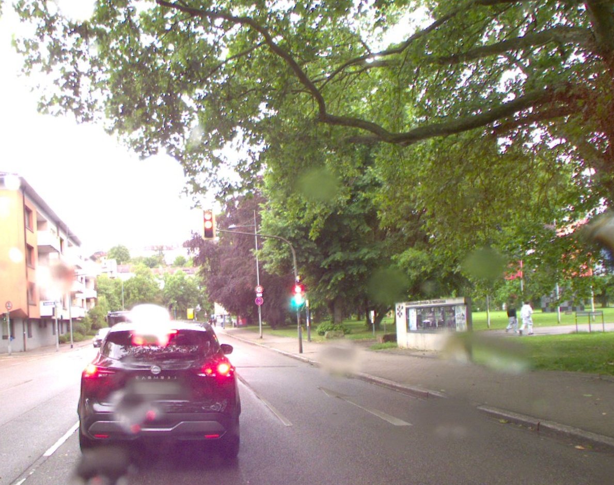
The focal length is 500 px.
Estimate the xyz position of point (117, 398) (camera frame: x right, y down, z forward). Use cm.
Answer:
(-193, 157, 474)

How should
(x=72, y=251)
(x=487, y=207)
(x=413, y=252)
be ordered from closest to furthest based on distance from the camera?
(x=487, y=207)
(x=413, y=252)
(x=72, y=251)

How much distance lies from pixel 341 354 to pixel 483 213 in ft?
22.9

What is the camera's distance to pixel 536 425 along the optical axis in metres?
7.72

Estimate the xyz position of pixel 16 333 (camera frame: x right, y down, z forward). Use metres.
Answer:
(-19.88, 5.88, 30.54)

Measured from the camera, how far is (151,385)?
482 centimetres

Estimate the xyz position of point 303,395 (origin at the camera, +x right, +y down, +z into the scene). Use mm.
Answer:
(-97, 3163, 10549)

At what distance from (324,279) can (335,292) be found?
5.53 ft

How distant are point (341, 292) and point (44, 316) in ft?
75.2

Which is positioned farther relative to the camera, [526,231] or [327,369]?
[526,231]

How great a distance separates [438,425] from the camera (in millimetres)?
7709

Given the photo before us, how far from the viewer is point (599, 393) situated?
938cm

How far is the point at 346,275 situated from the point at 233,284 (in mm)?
21947

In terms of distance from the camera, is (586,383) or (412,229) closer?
(586,383)

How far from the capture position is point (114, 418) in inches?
186

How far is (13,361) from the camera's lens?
23.1 m

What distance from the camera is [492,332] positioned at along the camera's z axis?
30574mm

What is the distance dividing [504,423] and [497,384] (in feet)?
9.44

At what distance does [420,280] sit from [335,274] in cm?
498

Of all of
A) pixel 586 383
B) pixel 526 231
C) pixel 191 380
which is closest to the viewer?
pixel 191 380

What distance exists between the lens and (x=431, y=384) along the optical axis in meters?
11.4

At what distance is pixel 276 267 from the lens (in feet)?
107

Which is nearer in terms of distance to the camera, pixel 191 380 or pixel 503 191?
pixel 191 380
